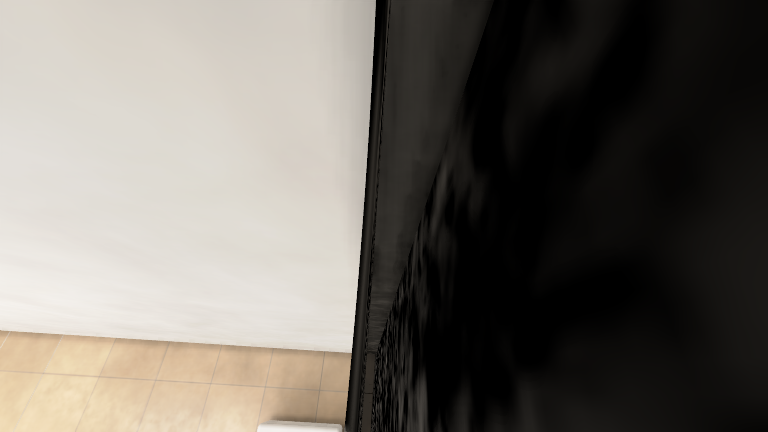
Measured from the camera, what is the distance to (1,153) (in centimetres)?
28.6

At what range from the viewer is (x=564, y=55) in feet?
0.288

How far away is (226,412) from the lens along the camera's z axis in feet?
5.458

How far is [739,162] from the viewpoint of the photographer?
43mm

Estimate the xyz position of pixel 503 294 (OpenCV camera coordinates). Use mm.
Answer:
(45, 29, 117)

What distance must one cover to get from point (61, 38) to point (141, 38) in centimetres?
4.9

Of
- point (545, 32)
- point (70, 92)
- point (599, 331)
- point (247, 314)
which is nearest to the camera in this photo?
point (599, 331)

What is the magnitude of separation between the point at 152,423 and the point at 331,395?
0.923m

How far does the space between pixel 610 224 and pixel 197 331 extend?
1617 mm

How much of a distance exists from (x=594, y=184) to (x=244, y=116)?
22.8 cm

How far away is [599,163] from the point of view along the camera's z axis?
70mm

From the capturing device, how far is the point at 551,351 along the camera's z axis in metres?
0.084

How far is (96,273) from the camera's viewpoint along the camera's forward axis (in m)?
0.624

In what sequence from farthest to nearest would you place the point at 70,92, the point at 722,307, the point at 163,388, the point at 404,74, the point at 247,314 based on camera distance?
the point at 163,388
the point at 247,314
the point at 70,92
the point at 404,74
the point at 722,307

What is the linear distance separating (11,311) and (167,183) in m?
1.447

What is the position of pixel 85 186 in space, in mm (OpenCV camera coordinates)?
(-315, -31, 329)

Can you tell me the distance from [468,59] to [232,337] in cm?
164.2

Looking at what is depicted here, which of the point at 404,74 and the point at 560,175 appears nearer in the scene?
the point at 560,175

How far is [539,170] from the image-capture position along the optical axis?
9.7 cm

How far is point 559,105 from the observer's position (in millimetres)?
88

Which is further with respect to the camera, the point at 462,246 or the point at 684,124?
the point at 462,246

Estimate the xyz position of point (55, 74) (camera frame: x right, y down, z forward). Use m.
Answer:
(-0.216, -0.093, 0.205)

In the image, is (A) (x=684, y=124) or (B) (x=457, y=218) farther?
(B) (x=457, y=218)
